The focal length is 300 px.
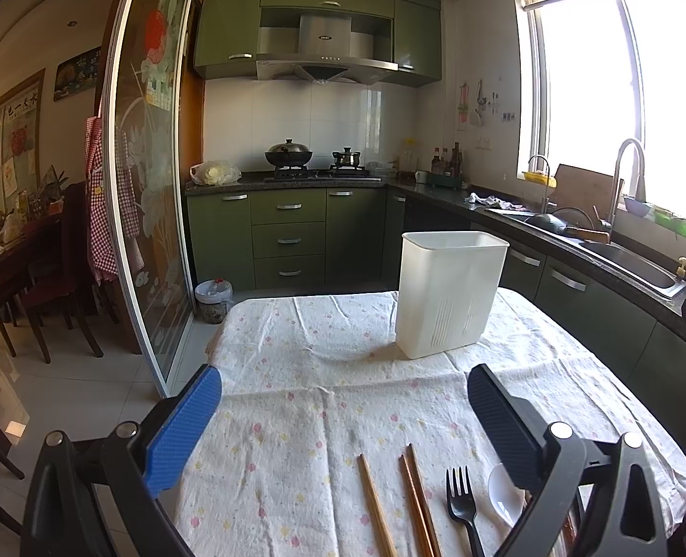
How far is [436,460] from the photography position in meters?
0.241

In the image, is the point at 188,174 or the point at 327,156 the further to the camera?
the point at 327,156

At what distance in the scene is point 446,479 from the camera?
0.691ft

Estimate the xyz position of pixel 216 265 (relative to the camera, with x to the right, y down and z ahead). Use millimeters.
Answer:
(-835, -88, 1853)

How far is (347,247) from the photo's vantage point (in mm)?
2034

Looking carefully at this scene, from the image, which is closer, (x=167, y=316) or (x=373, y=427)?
(x=373, y=427)

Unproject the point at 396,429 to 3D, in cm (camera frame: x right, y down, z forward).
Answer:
(5.6, 15.8, 28.1)

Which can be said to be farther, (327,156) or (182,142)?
(327,156)

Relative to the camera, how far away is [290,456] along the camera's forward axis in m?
0.245

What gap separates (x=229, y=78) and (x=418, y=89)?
5.161 feet

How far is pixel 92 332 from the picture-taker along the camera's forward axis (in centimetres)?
148.5

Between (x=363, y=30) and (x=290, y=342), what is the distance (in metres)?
2.503

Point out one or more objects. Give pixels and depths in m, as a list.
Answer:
- white spoon (503,492): 0.194 m
- black plastic fork (462,505): 0.189 m

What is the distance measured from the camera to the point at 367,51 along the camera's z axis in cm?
192.6

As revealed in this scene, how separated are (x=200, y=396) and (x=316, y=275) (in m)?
1.988

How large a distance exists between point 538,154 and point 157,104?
209.6cm

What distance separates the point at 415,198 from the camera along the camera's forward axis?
1.535 metres

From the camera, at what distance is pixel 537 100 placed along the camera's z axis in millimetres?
1252
